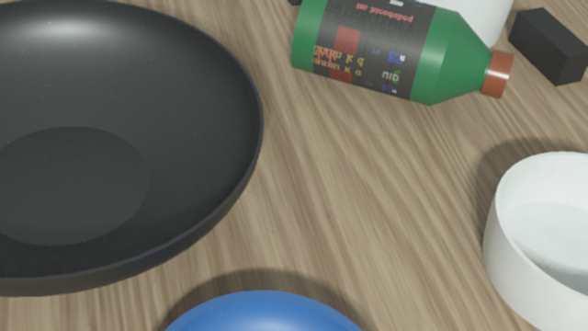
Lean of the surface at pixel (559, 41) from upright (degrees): 89
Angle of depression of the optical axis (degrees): 44
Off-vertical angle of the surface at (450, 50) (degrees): 38
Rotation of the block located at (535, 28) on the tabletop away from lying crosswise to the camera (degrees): 67
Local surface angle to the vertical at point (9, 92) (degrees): 63
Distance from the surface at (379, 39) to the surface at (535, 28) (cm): 14.3
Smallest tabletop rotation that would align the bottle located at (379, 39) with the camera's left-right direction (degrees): 18
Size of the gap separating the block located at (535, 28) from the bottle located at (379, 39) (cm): 5.3
